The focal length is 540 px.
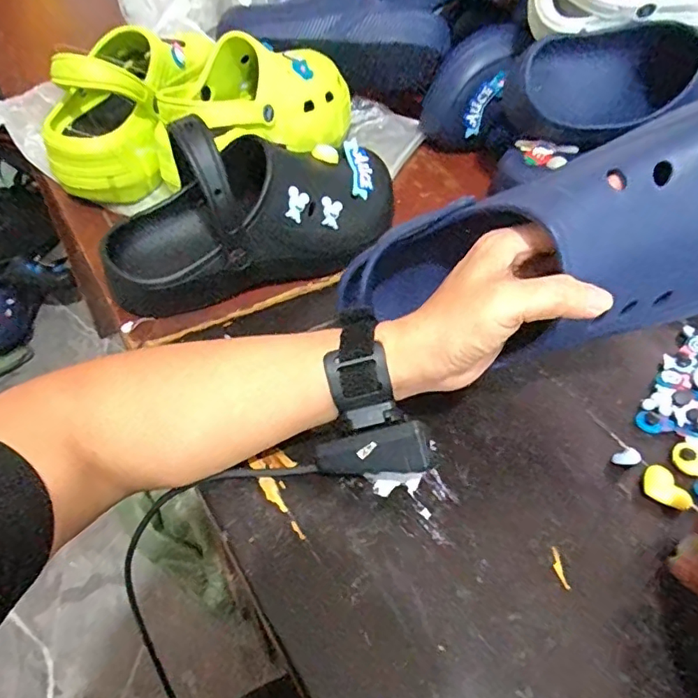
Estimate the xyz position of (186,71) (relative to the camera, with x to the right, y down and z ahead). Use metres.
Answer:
(-0.170, -0.288, 0.580)

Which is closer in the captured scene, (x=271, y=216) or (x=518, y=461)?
(x=518, y=461)

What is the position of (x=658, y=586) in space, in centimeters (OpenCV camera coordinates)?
(18.6, 14.3, 32.2)

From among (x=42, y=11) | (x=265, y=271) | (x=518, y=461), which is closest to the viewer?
(x=518, y=461)

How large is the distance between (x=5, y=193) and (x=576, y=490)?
2.059 meters

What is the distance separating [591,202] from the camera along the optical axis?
0.989 ft

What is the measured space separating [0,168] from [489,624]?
204.3 centimetres

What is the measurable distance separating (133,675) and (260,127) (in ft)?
3.357

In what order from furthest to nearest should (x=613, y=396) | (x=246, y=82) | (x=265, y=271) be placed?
(x=246, y=82) > (x=265, y=271) > (x=613, y=396)

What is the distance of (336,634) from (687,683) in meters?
0.192

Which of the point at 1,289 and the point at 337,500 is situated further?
the point at 1,289

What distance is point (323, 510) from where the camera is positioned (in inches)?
13.57

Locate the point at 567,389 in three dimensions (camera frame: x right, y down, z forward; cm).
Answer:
(17.0, 3.2, 42.4)

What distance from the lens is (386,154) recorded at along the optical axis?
639mm

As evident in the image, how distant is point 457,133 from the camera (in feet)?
2.138

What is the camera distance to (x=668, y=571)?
12.79 inches

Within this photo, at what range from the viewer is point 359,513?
344 millimetres

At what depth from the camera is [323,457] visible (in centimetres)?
33.6

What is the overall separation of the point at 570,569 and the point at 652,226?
20.5 centimetres

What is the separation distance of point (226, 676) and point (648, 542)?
956 millimetres

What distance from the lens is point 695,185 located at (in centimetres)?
29.8

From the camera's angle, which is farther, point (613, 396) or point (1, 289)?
point (1, 289)

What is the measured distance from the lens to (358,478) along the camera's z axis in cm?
35.9
